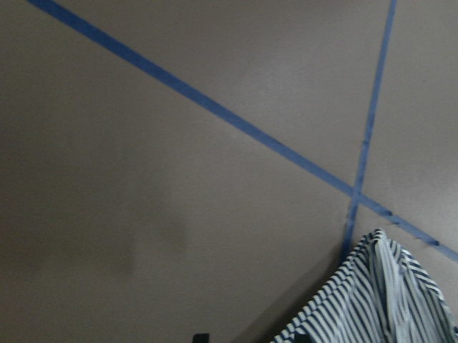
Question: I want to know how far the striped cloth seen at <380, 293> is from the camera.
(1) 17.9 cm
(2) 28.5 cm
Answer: 2

